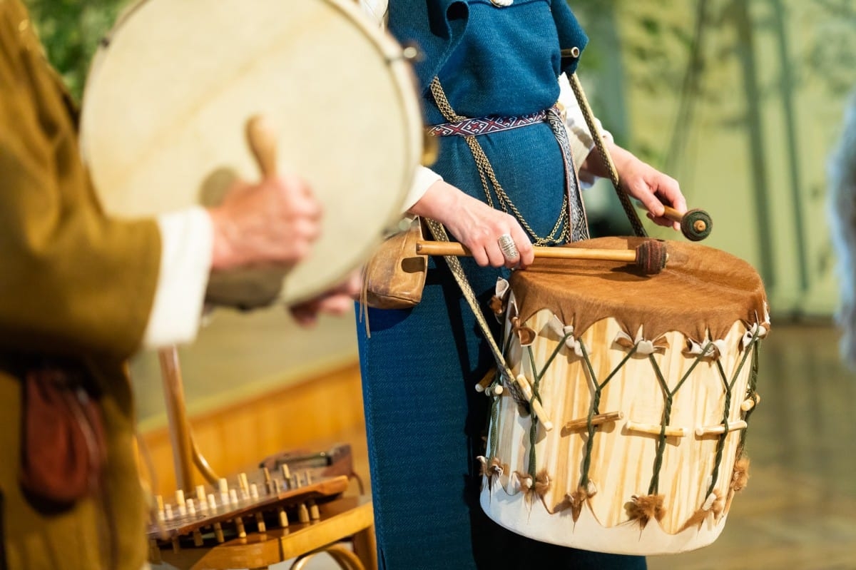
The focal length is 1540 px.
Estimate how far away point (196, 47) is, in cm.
165.8
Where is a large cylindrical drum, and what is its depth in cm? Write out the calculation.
Location: (624, 399)
Edges: (565, 543), (688, 243)
Size in pixels = √((688 − 565)² + (543 − 243)²) = 324 px
Physical size ≈ 44.5 cm
Depth = focal length × physical size / size in pixels = 1540 × 44.5 / 324 = 211.5 cm
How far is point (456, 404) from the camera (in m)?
2.336
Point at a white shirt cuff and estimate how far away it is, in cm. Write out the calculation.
Location: (180, 277)
Edges: (168, 343), (194, 206)
Size in pixels = √((194 − 168)² + (343 − 206)²) = 139 px
Physical size ≈ 14.5 cm
Depth = focal length × physical size / size in pixels = 1540 × 14.5 / 139 = 160.6 cm
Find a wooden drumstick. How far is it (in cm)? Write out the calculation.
Location: (637, 257)
Edges: (416, 247), (668, 257)
Size in pixels = √((668 − 416)² + (257 − 247)²) = 252 px
Physical size ≈ 35.1 cm
Depth = focal length × physical size / size in pixels = 1540 × 35.1 / 252 = 214.5 cm
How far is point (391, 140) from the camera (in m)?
1.639
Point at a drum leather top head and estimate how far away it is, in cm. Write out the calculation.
Location: (641, 297)
Edges: (513, 287), (765, 295)
Size in pixels = √((765 − 513)² + (295 − 287)²) = 252 px
Physical size ≈ 34.7 cm
Depth = focal length × physical size / size in pixels = 1540 × 34.7 / 252 = 212.1 cm
